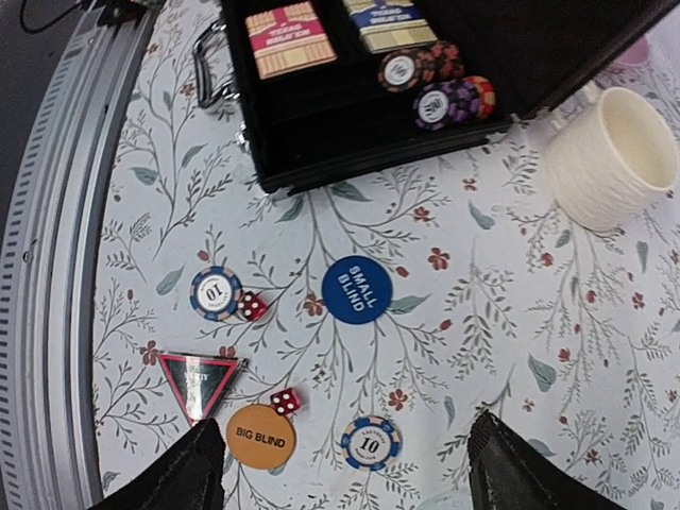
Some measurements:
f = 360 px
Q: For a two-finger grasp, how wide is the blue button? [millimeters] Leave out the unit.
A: 48
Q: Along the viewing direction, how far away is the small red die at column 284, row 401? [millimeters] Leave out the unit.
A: 219
